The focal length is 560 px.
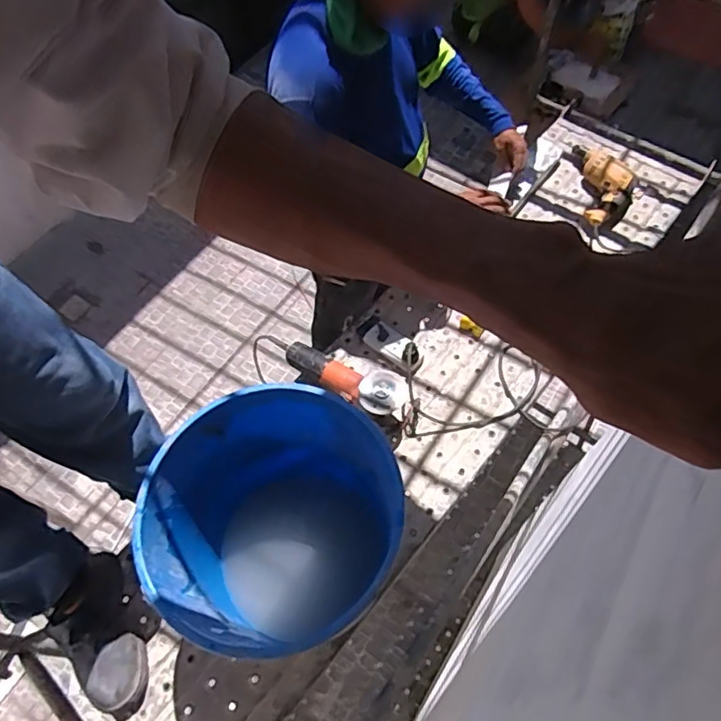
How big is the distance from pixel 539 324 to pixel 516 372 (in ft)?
3.34

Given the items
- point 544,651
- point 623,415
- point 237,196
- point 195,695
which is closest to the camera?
point 623,415

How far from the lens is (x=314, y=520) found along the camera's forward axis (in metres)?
0.97

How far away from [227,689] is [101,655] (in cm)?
20.9

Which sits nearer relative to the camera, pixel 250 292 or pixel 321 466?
pixel 321 466

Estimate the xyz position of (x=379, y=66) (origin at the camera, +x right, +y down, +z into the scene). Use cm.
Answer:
(3.6, -55.0, 104.3)

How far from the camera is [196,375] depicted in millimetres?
2261

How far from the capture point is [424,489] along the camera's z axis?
1.07m

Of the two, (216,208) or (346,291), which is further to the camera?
(346,291)

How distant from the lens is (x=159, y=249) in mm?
2654

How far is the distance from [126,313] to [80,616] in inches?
69.02

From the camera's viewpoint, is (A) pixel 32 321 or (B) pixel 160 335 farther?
(B) pixel 160 335

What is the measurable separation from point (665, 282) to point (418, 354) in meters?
1.03

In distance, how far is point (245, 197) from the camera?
28.7 cm

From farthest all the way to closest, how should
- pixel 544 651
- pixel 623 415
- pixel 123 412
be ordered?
pixel 123 412 → pixel 544 651 → pixel 623 415

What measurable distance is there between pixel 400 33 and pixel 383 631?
1.64 m

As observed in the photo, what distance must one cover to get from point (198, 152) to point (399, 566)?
87.2 cm

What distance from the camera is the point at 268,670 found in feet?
3.06

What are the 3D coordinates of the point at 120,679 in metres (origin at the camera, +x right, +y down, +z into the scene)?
(-0.375, 0.498, 0.882)

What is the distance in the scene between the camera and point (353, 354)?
1247 mm

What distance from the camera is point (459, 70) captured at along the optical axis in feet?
4.44

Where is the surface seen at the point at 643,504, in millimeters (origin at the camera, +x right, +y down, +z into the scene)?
(248, 126, 488)

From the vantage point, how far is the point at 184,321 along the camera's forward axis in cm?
240.4
